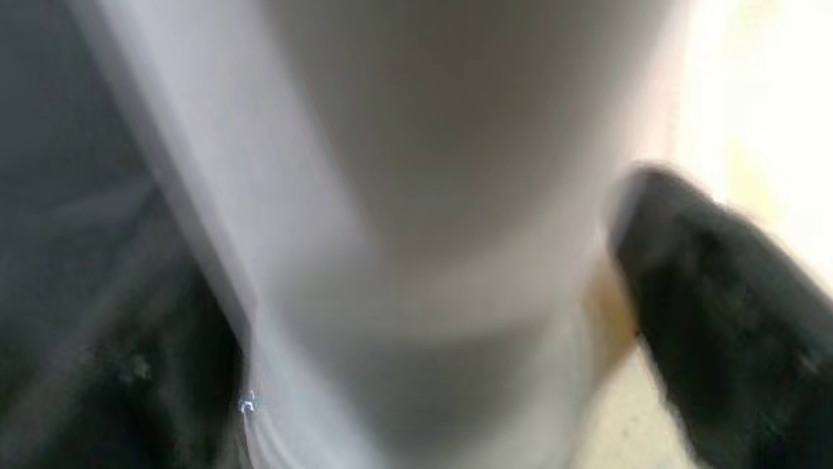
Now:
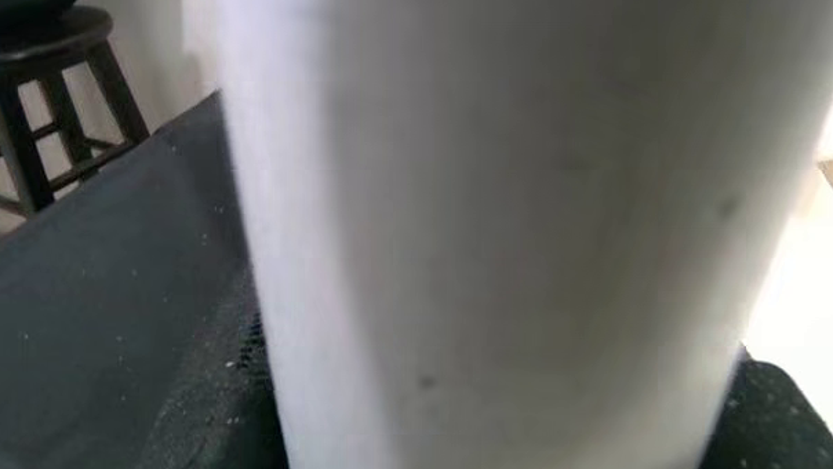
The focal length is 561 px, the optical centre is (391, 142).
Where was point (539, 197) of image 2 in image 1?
out of view
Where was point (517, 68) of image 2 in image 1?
out of view
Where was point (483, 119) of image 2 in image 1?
out of view
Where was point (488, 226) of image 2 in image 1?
out of view
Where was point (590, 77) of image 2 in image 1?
out of view
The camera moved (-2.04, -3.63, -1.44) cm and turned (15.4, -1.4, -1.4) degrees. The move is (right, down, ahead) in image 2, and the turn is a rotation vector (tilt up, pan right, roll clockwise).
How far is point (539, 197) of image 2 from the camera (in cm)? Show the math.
Match in image 1: out of view, so can't triangulate
Estimated depth ≈ 4.9 cm
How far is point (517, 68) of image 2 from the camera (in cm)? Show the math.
Match in image 1: out of view, so can't triangulate
Estimated depth ≈ 4.5 cm
